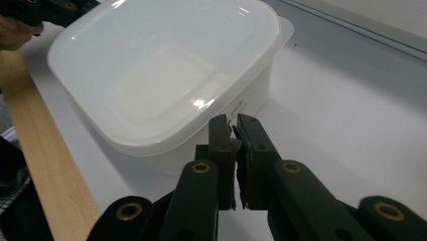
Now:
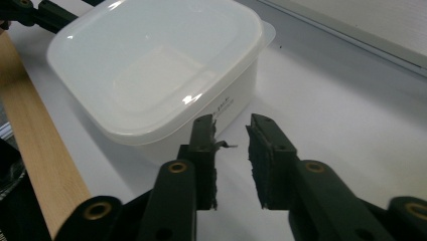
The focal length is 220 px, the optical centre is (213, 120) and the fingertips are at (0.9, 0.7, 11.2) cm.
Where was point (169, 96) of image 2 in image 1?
[179, 102]
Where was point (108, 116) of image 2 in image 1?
[113, 126]
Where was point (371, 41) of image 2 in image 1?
[396, 36]
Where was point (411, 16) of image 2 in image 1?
out of view
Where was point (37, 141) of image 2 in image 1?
[42, 147]
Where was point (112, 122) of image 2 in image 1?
[117, 130]
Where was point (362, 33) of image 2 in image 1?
[385, 28]
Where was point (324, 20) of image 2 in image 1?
[344, 15]
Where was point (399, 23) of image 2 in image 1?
out of view
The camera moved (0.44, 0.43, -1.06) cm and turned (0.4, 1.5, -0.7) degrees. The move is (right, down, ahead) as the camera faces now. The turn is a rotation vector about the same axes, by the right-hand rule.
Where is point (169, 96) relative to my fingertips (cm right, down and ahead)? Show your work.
Match in image 1: (179, 102)
Lens distortion: small
With the camera's turn undone = (179, 102) rotated by (-0.4, -1.5, 0.7) degrees = (173, 103)
Parallax in y = 103 - 96 = 7 px, too small to triangulate
Depth by eye ≈ 11.8 cm
Right of the camera = (x - centre x) × depth / focal length = (169 - 213) × 11.8 / 220 = -2.4 cm
Down from the camera = (y - centre y) × depth / focal length = (96 - 120) × 11.8 / 220 = -1.3 cm
From the fingertips = (right, down, depth) - fingertips = (-2.4, -1.3, 11.8) - (0.9, 0.7, 11.2) = (-3.3, -2.0, 0.6) cm
Between the fingers? maybe
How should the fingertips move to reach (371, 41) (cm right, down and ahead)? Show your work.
Match in image 1: (396, 36)
Lens distortion: small
With the camera's turn undone = (396, 36) rotated by (-0.4, -1.5, 0.7) degrees = (387, 42)
Parallax in x = 387 - 371 = 16 px
Pixels from centre = 387 - 213 = 174 px
Depth = (focal length × move right - pixels from centre × move ahead) / parallax = (220 × 0.44 - 174 × (-1.06)) / 16 = (96.8 - (-184.44)) / 16 = 281.24 / 16 = 17.6 cm
Right of the camera ≈ 12.8 cm
Down from the camera ≈ -6.4 cm
From the fingertips = (right, down, depth) - fingertips = (12.8, -6.4, 17.6) - (0.9, 0.7, 11.2) = (11.9, -7.1, 6.4) cm
Between the fingers? no
